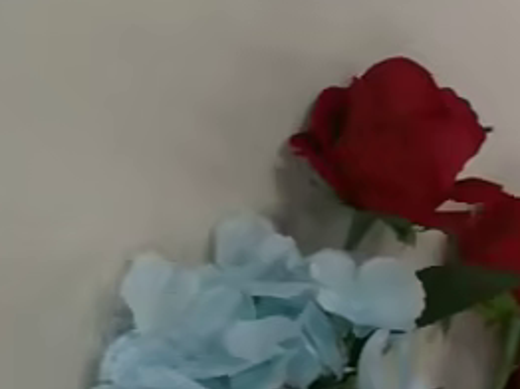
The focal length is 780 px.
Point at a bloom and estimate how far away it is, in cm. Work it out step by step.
Position in the image: (393, 137)
Opposite edges: (346, 200), (431, 78)
Size in pixels = sqrt((431 - 346)^2 + (200 - 78)^2) = 149 px
Physical size ≈ 6.2 cm
Depth = focal length * physical size / size in pixels = 780 * 6.2 / 149 = 32.5 cm
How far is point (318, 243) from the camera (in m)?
0.380
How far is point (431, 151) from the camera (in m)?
0.326
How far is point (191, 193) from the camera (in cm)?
34.2
